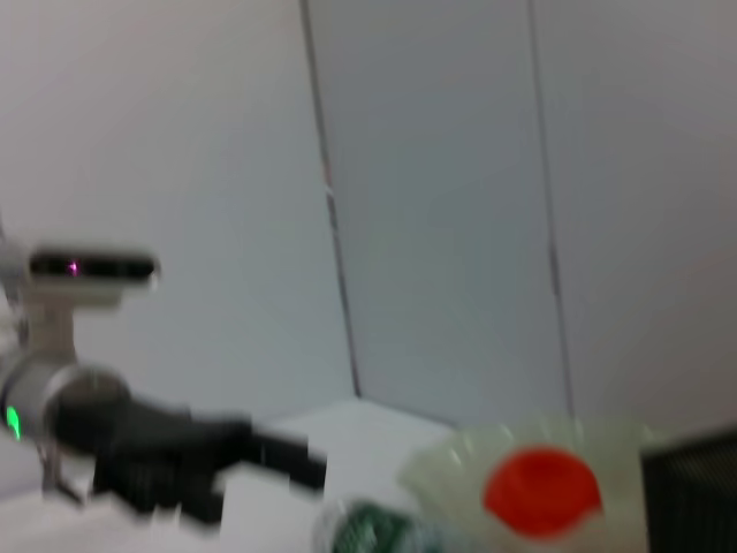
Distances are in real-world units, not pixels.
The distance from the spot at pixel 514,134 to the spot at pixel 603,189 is 0.112 m.
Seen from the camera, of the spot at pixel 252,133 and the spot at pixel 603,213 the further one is the spot at pixel 252,133.
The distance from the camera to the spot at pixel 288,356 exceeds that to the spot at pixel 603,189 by 0.378 m.
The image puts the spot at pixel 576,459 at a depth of 0.505 m.
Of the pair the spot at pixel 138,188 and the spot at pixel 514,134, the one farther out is the spot at pixel 138,188.
